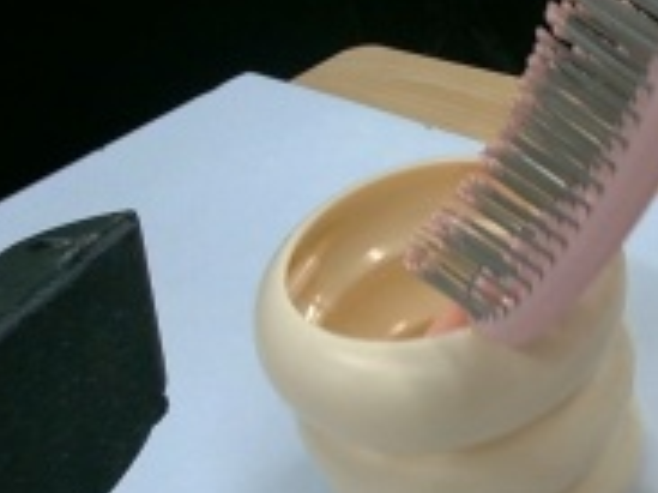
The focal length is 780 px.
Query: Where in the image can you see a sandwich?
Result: There isn't a sandwich in this view.
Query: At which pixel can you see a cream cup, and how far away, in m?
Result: (x=454, y=404), 0.18 m
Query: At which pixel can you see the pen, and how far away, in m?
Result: I can't find the pen in this picture.
